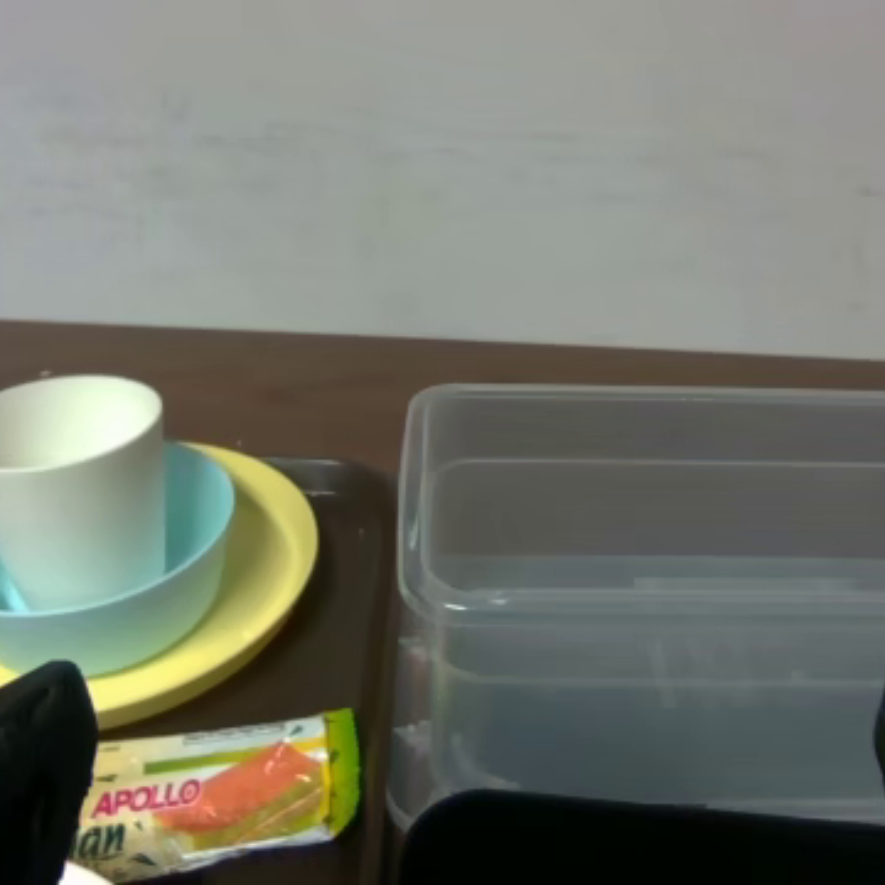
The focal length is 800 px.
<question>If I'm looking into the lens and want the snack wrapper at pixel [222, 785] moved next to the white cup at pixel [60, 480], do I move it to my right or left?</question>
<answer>right</answer>
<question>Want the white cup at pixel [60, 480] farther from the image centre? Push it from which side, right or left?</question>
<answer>right</answer>
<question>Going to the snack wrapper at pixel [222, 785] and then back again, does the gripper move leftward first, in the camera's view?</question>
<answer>yes</answer>
